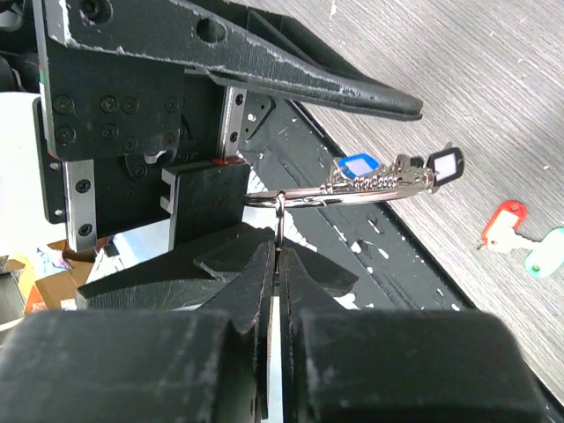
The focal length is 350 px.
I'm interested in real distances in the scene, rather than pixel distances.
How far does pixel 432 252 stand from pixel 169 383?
1.210ft

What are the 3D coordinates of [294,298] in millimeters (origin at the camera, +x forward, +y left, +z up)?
(85, -3, -22)

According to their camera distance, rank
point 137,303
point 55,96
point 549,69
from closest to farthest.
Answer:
point 55,96, point 137,303, point 549,69

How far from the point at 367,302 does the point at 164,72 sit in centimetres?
35.3

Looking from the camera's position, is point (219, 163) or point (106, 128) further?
point (219, 163)

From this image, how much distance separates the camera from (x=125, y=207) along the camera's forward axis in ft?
0.511

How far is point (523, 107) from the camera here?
296 mm

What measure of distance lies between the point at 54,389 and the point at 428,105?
0.371 m

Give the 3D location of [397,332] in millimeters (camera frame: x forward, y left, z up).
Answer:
(33, -11, -12)

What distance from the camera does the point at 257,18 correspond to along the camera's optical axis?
0.438ft

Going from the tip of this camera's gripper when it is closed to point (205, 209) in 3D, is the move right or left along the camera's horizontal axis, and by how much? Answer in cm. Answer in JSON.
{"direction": "left", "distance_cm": 3.8}

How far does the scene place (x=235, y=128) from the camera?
178 millimetres

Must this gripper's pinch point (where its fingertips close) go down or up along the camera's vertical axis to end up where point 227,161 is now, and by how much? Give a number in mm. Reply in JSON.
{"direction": "up", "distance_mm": 44}

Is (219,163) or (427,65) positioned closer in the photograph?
(219,163)

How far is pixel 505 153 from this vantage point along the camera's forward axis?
308mm

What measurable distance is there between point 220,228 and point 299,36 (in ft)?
0.348

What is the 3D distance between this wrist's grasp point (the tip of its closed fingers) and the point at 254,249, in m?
0.034

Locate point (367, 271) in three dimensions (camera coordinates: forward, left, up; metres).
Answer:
(0.403, -0.098, -0.071)

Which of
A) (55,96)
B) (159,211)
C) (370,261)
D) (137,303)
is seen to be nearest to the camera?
(55,96)

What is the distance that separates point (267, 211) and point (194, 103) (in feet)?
1.044

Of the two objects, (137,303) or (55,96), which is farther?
(137,303)

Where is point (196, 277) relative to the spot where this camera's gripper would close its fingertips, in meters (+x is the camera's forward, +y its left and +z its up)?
(0.008, 0.036, -0.012)

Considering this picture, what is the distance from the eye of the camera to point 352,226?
1.334 ft

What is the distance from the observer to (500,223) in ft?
1.039

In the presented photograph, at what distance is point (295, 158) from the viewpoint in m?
0.437

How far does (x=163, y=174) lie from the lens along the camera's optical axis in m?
0.162

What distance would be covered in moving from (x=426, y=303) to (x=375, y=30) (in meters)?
0.294
